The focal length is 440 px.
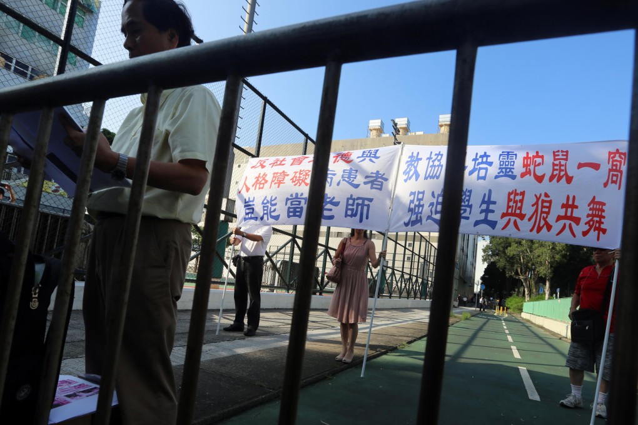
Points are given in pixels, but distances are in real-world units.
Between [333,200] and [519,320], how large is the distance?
2439 cm

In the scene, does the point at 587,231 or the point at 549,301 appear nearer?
the point at 587,231

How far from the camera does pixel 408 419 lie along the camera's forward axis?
320 centimetres

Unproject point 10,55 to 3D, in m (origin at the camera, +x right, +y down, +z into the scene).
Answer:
(-2.86, -1.46, 4.09)

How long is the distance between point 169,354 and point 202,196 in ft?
1.84

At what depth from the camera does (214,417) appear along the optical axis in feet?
8.81

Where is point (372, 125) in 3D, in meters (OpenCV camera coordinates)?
(6.01, -9.73, 49.41)

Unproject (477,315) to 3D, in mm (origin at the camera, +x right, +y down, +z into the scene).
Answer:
(9269, 6052, 25719)

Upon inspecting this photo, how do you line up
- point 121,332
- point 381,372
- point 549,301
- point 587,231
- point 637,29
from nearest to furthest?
point 637,29 → point 121,332 → point 587,231 → point 381,372 → point 549,301

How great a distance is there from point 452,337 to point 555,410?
5925 mm

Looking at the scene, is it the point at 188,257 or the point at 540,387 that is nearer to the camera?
the point at 188,257

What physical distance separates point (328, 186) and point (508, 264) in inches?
1667

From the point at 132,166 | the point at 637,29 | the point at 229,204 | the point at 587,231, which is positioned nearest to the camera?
the point at 637,29

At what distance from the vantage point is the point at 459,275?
46.6m

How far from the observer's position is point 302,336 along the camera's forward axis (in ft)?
2.46

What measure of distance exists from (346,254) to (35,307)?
13.7 ft

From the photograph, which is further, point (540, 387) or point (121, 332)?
point (540, 387)

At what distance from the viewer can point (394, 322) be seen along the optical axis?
35.8ft

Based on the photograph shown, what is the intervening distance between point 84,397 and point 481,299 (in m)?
48.5

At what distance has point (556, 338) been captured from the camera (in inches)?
520

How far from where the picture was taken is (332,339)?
6.67m

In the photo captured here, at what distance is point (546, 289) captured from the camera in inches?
1453

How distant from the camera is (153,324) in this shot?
145 cm
